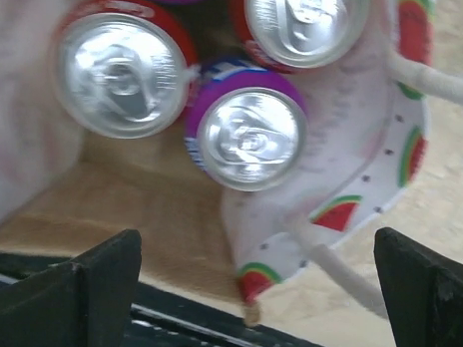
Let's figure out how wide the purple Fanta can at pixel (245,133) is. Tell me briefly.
The purple Fanta can at pixel (245,133): about 5.9 centimetres.

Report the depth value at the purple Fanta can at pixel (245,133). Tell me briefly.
About 19.0 centimetres.

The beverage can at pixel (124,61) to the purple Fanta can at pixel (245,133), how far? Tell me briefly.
About 6.3 centimetres apart.

